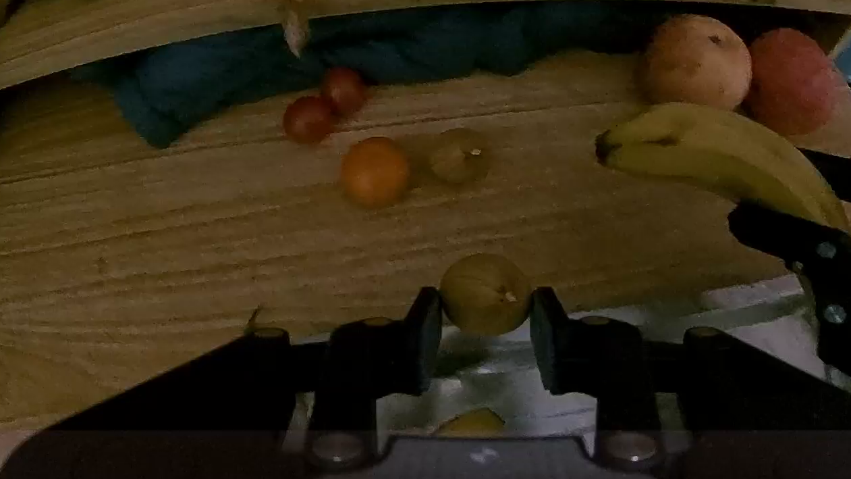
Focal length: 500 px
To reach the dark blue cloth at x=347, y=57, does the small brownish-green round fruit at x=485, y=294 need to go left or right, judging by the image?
left
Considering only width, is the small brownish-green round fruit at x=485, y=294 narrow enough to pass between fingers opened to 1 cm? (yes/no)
No.
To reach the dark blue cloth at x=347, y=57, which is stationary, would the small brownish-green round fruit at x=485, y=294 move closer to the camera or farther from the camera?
farther
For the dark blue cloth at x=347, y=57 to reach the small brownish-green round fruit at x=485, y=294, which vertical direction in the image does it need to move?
down
